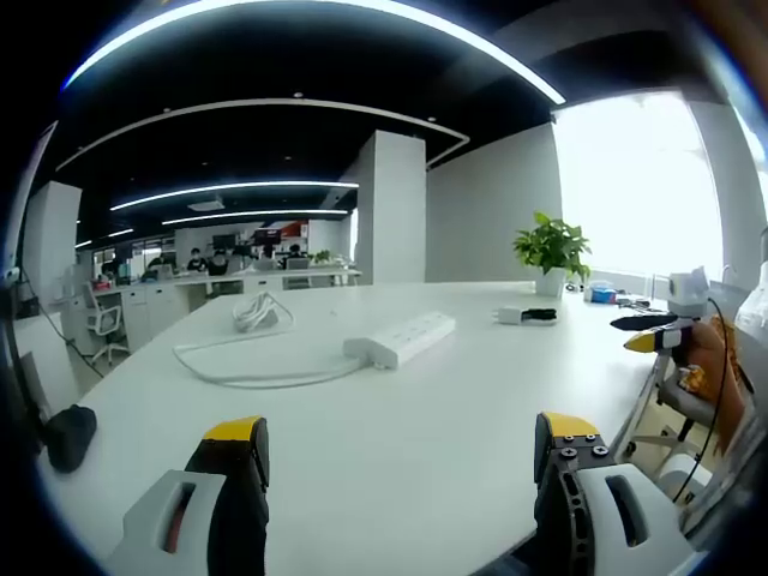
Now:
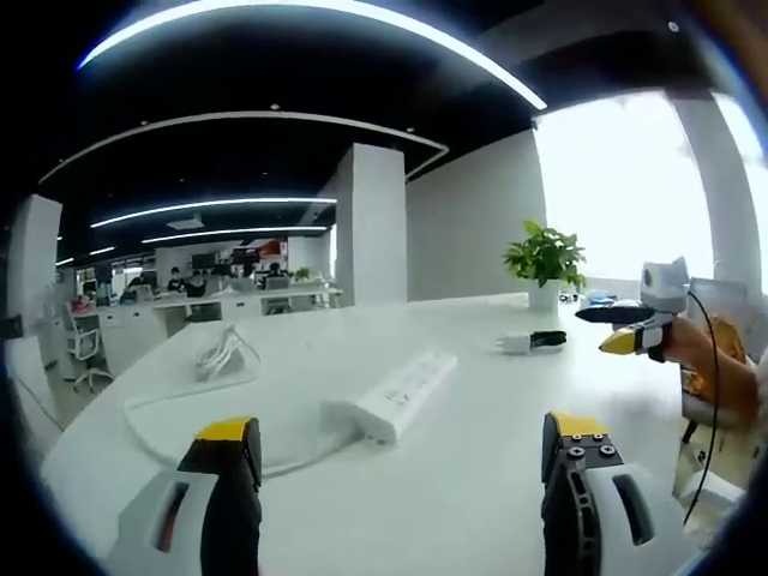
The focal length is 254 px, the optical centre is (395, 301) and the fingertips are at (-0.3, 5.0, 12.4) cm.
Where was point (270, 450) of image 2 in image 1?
[301, 369]
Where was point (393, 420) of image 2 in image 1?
[397, 351]
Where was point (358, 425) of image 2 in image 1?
[370, 355]
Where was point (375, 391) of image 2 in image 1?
[386, 333]
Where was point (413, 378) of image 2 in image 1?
[417, 328]
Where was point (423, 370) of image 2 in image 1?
[425, 324]
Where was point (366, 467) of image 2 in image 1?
[375, 383]
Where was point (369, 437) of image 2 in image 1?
[377, 363]
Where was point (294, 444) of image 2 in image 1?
[320, 366]
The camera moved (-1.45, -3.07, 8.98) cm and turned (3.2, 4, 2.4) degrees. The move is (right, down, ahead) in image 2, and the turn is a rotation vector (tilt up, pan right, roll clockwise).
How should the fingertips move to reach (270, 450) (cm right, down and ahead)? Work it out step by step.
Same point in image 1: (301, 369)
Lens distortion: too large to triangulate
Depth ~ 17.8 cm
Right of the camera ~ -11.2 cm
Down from the camera ~ 13.3 cm
Offset = (right, down, depth) - fingertips = (-11.2, 13.3, 17.8) - (-0.3, 5.0, 12.4) = (-10.9, 8.3, 5.4) cm
Between the fingers? no
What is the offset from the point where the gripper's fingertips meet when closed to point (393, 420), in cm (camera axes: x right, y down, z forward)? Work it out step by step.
Same point in image 1: (397, 351)
Lens distortion: too large to triangulate
Depth ~ 21.6 cm
Right of the camera ~ -0.3 cm
Down from the camera ~ 10.9 cm
Offset = (right, down, depth) - fingertips = (-0.3, 10.9, 21.6) - (-0.3, 5.0, 12.4) = (0.0, 5.9, 9.2) cm
Between the fingers? no
